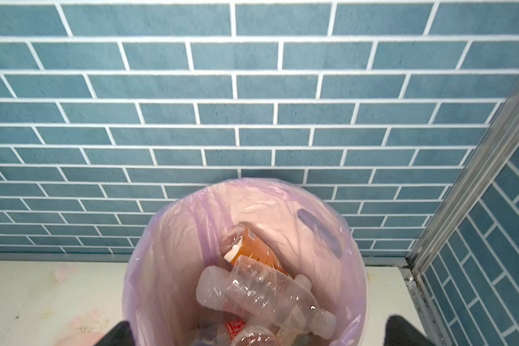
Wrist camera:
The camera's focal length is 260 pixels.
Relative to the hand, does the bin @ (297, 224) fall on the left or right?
Right.

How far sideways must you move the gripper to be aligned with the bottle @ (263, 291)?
Right by 1.2 cm.

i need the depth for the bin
Approximately 40.4 cm.

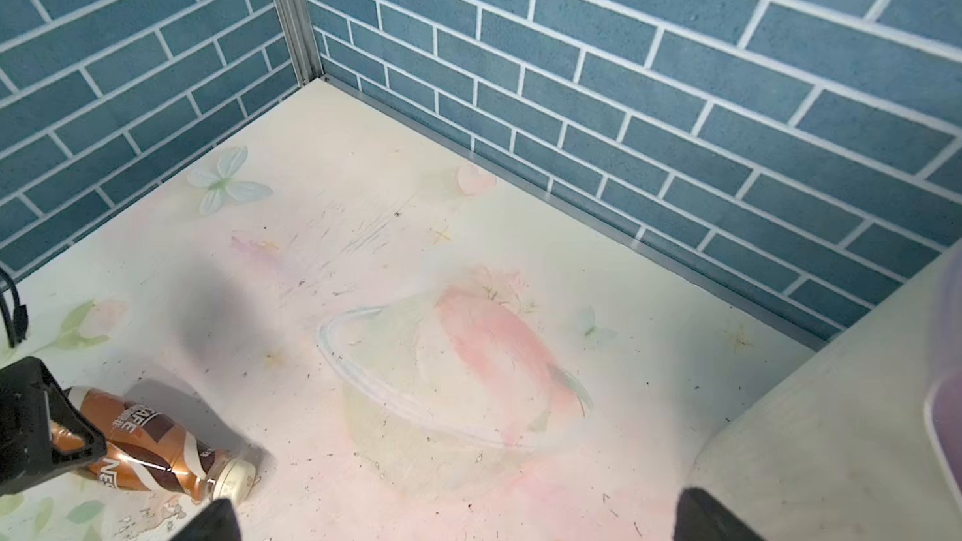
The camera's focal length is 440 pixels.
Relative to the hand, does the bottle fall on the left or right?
Left.

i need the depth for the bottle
Approximately 34.5 cm.

